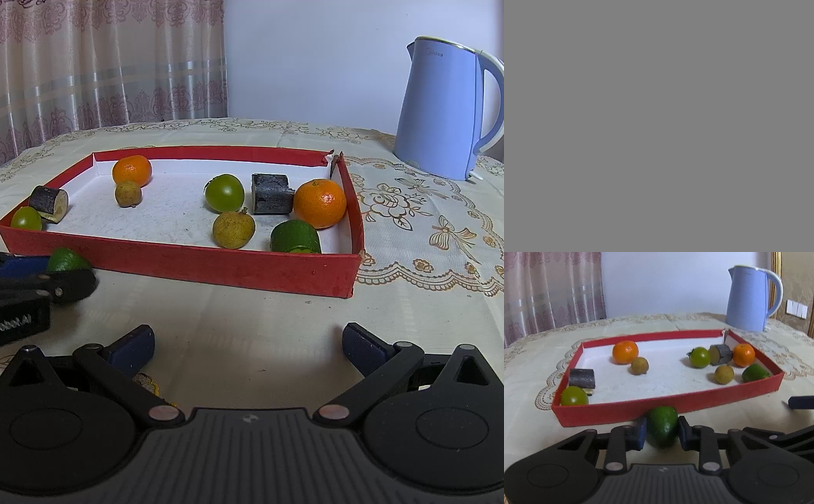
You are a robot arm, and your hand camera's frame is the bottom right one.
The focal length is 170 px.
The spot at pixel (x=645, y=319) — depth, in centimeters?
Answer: 57.0
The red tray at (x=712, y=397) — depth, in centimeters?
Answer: 17.9
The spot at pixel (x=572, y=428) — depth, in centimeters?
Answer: 16.9
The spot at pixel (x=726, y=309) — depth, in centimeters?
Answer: 105.7
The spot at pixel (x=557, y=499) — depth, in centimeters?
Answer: 3.6
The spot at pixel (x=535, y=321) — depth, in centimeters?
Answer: 72.9
